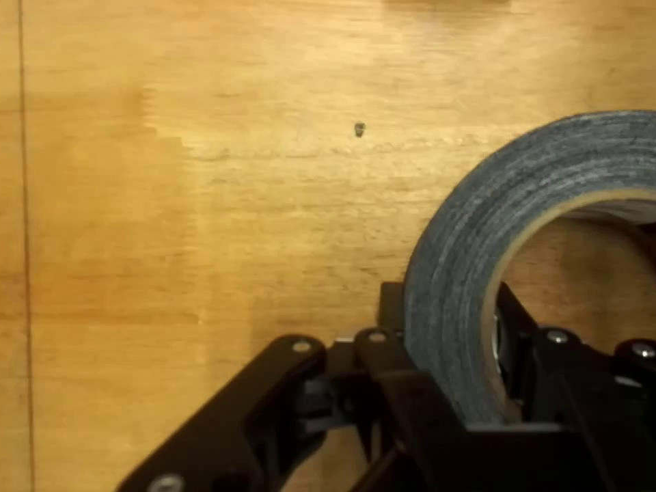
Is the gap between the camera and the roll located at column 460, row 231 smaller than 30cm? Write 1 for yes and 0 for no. 1
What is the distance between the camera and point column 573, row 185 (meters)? About 0.131m.
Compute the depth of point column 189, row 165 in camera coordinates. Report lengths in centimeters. About 20.9cm.
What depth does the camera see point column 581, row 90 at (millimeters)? About 188mm.
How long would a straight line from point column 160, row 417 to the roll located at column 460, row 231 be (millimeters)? About 145mm.
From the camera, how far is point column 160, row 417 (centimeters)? About 20.6cm.
